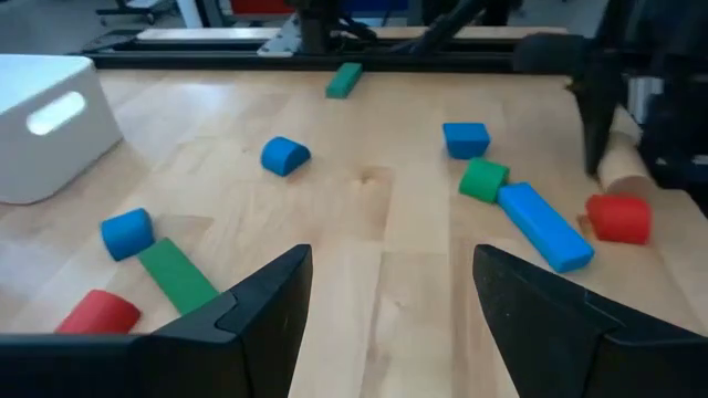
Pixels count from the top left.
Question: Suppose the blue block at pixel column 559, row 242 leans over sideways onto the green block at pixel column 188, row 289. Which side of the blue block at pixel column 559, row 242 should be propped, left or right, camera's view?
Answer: Left

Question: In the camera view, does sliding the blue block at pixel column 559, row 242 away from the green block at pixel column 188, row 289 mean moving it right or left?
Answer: Right

